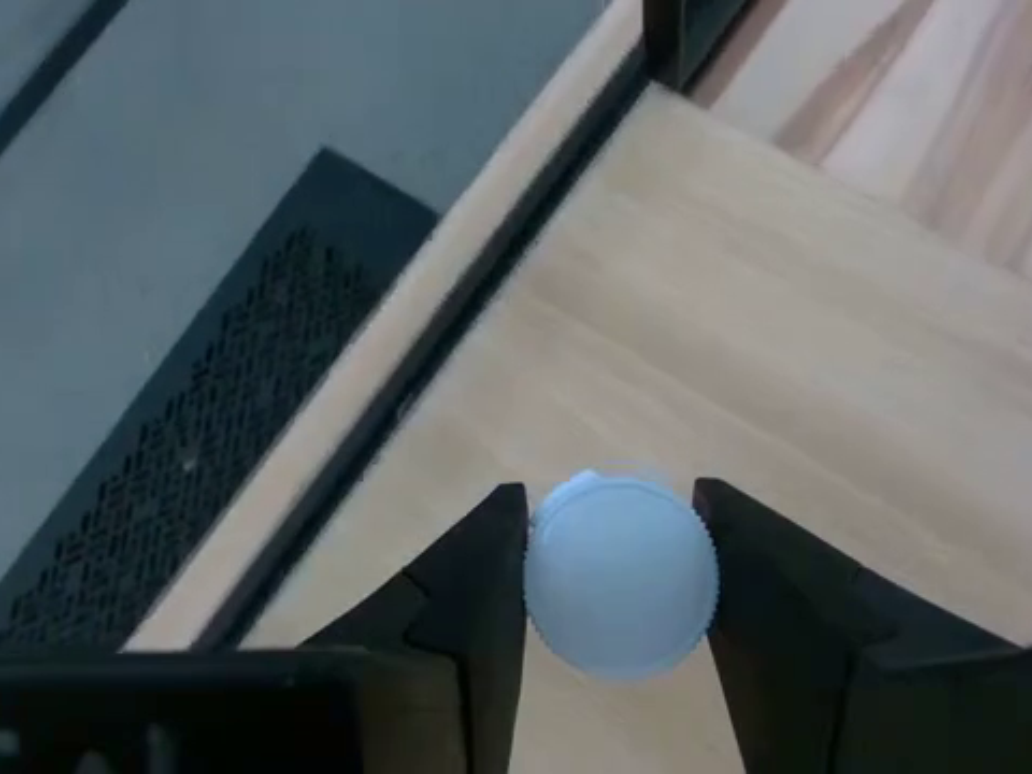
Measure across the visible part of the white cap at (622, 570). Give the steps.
Real span ~ 2.6 cm
Endpoints: (601, 676), (640, 482)
Span in the image = sqrt((640 - 601)**2 + (676 - 482)**2) = 198 px
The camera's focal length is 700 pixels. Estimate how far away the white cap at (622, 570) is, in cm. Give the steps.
Distance from the camera = focal length * real span / span in the image = 700 * 2.6 / 198 = 9.2 cm
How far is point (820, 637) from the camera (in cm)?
6.4
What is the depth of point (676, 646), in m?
0.089
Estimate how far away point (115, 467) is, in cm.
53.3
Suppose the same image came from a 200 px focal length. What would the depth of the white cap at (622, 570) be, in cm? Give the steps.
Distance from the camera = focal length * real span / span in the image = 200 * 2.6 / 198 = 2.6 cm
